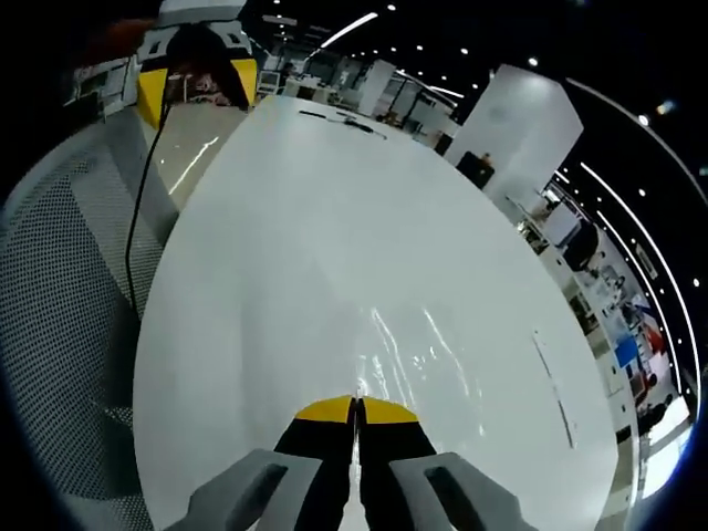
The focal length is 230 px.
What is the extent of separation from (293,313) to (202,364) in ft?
0.306

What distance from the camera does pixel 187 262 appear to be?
18.8 cm

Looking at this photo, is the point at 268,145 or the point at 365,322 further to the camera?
the point at 268,145

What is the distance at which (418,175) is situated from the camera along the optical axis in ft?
2.263

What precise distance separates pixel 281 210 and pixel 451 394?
0.306 m

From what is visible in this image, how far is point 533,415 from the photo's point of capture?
0.759 feet

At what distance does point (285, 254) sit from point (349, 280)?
0.075m

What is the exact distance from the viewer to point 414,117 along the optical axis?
422.1 cm

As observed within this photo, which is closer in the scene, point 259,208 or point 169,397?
point 169,397

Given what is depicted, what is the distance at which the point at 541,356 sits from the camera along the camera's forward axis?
33.4 centimetres

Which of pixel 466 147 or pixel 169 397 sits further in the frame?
pixel 466 147

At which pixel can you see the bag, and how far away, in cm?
[427,358], 23.2 cm

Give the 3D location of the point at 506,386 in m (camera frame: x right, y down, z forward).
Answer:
(0.208, 0.142, 0.249)

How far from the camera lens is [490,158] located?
205.1cm

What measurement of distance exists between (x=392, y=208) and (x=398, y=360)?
0.305 metres

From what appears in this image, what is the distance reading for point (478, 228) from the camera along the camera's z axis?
1.974 ft

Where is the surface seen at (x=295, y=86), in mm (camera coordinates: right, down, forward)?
(-1228, -4107, 3479)

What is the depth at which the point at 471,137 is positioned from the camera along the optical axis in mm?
2234

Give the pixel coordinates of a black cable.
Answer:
(131, 243)
